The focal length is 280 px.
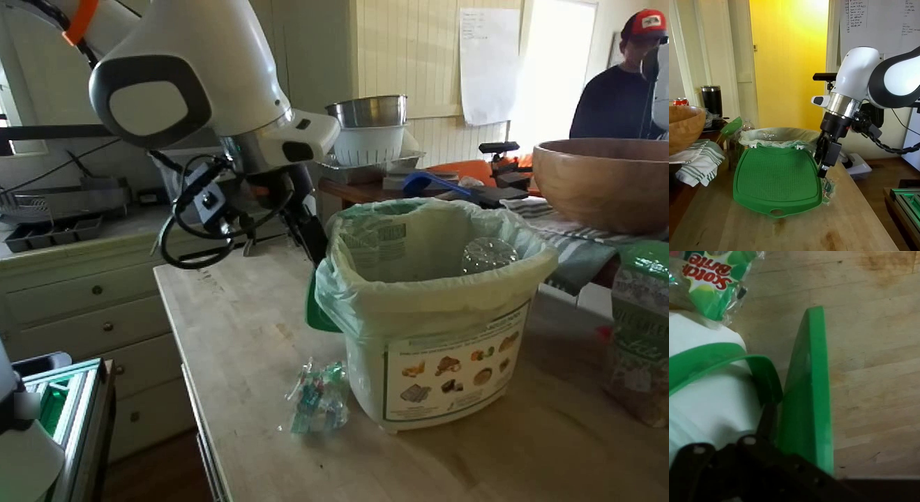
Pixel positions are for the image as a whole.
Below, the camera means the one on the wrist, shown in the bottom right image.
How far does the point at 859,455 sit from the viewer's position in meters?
0.482

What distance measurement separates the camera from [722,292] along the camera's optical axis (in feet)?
0.813

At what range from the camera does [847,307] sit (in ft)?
0.977

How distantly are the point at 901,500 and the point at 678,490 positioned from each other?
6.9cm

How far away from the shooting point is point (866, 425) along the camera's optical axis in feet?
1.417

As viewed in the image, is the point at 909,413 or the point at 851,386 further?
the point at 909,413

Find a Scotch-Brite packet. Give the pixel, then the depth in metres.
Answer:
[703,276], 0.237 metres

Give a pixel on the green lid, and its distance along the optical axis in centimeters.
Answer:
[811, 396], 16.5 centimeters

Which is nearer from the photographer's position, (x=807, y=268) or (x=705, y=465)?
(x=705, y=465)

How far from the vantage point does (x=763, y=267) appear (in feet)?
0.846

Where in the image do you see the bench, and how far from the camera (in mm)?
[897,338], 335 mm

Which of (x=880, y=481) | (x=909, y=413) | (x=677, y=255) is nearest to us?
(x=880, y=481)

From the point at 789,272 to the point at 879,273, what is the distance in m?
0.089

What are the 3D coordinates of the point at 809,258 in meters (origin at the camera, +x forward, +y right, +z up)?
(0.259, 0.014, 0.108)

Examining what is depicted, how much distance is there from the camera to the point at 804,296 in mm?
282

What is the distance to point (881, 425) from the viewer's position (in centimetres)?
43.7

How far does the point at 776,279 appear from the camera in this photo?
0.267 meters

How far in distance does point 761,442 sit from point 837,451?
0.369m

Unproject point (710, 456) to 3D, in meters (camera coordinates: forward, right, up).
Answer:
(0.104, -0.031, -0.030)

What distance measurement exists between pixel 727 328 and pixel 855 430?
25.8 cm
